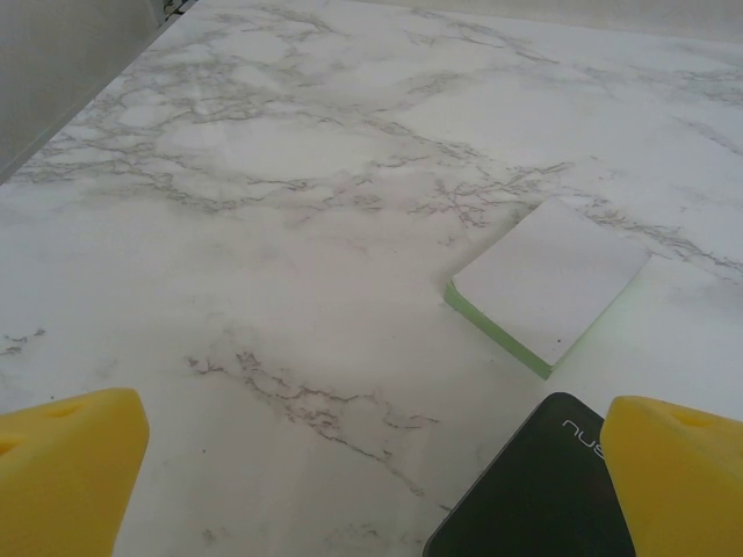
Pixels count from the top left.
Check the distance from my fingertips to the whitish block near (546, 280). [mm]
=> 126 mm
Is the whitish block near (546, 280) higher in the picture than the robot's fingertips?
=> yes
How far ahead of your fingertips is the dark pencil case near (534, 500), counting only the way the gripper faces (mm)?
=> 20 mm
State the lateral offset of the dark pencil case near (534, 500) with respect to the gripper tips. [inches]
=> right: 1.8 in
